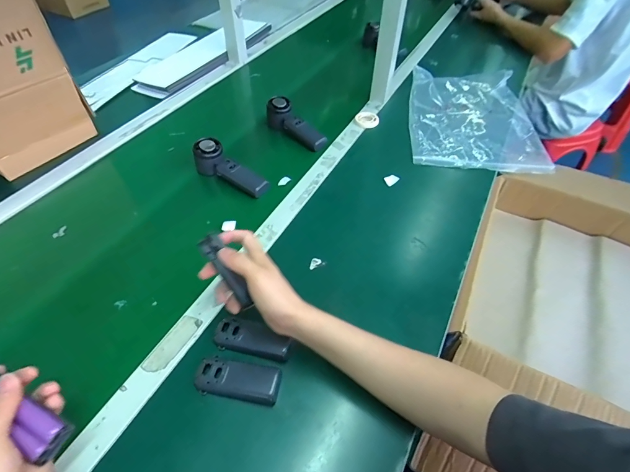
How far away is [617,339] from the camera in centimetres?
60.0

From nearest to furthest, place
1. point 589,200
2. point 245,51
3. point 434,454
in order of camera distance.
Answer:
point 434,454 → point 589,200 → point 245,51

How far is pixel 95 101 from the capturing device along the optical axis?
0.878 metres

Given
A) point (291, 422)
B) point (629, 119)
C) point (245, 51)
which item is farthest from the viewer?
point (629, 119)

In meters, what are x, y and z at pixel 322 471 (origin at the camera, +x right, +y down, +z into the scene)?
(0.008, 0.261, 0.390)

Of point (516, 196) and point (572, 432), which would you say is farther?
point (516, 196)

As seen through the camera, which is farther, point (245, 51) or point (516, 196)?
point (245, 51)

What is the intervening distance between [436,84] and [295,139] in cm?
42.4

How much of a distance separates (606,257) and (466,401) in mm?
568

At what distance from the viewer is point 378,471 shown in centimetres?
39.5

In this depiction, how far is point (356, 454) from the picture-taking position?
404 mm

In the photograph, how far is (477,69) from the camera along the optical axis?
1347 millimetres

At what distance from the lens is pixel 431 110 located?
819mm

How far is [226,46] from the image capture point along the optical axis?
39.14 inches

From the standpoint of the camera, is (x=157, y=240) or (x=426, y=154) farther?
(x=426, y=154)

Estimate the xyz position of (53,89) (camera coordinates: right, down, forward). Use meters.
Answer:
(-0.485, -0.272, 0.654)

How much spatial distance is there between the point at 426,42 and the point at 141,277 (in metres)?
0.953

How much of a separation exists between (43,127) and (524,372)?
0.914 metres

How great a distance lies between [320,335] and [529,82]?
132.2 centimetres

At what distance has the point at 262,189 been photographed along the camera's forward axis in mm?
661

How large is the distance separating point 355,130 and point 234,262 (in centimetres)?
52.1

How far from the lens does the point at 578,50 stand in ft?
3.481

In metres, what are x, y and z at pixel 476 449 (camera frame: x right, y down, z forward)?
(0.166, 0.220, 0.363)
